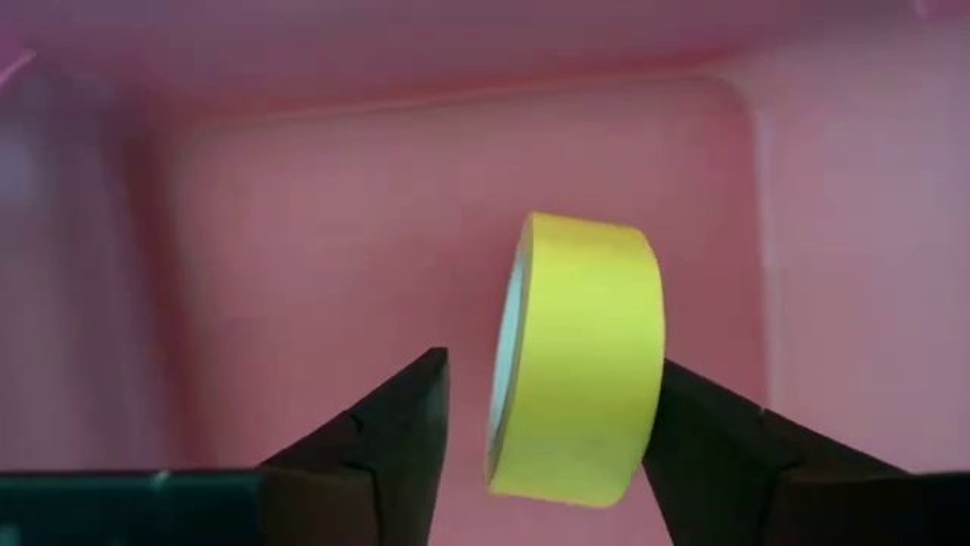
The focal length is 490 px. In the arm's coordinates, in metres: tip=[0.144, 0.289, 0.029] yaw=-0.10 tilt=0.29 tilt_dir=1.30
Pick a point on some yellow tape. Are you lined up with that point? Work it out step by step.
Yellow tape: pixel (576, 360)
Going straight down, the gripper lands at: (534, 364)
Gap right in the image ≈ 0.002 m
Gap up in the image ≈ 0.007 m
Image right, in the arm's axes = (cos(yaw), sin(yaw)) = (cos(-0.10), sin(-0.10)) = (0.995, -0.100)
Image up, in the arm's axes = (-sin(yaw), cos(yaw)) = (0.100, 0.995)
Move = gap right · image right + gap up · image up = 0.002 · (0.995, -0.100) + 0.007 · (0.100, 0.995) = (0.003, 0.007) m
Goal = tip + move = (0.144, 0.289) + (0.003, 0.007) = (0.147, 0.296) m
Length of the move = √(0.003² + 0.007²) = 0.008 m
Lined up (within 0.02 m)? 0.008 < 0.02, so yes
